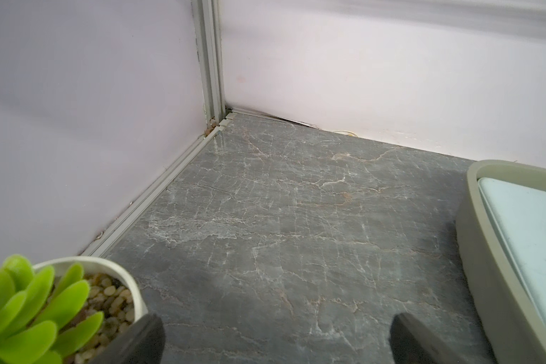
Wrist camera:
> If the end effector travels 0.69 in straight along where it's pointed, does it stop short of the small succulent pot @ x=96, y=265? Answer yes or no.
yes
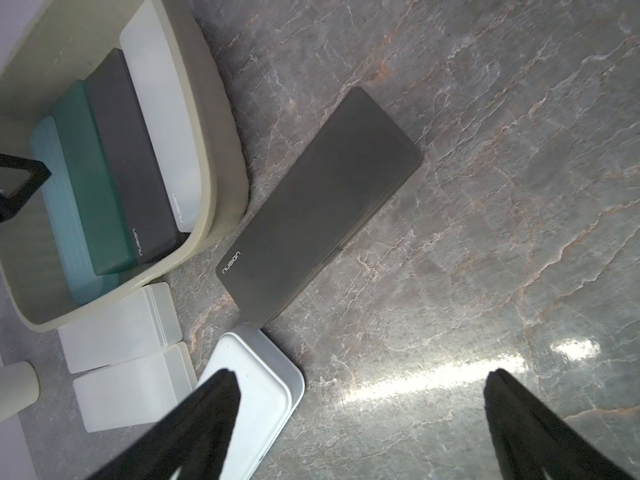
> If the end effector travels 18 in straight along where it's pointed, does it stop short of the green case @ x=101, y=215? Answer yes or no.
no
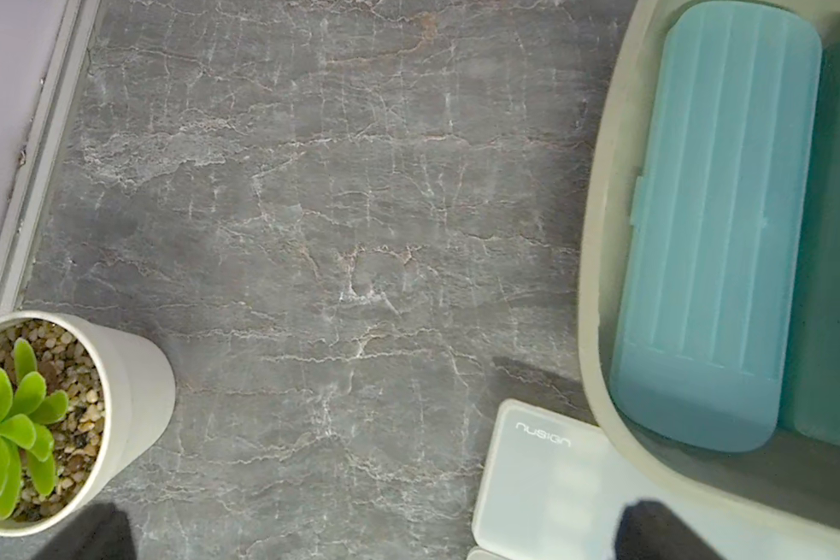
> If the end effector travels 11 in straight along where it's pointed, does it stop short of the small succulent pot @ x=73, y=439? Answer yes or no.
no
